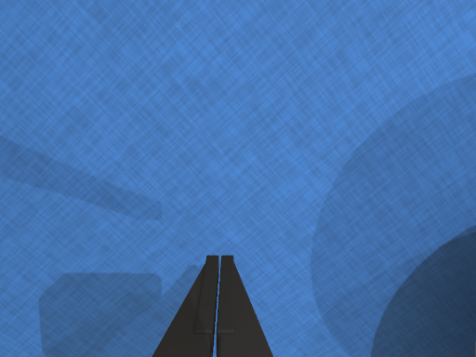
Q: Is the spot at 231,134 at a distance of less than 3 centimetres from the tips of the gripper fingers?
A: No.
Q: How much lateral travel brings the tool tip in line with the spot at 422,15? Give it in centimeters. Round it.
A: Right by 9 centimetres.
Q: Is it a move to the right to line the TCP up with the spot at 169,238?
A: No.
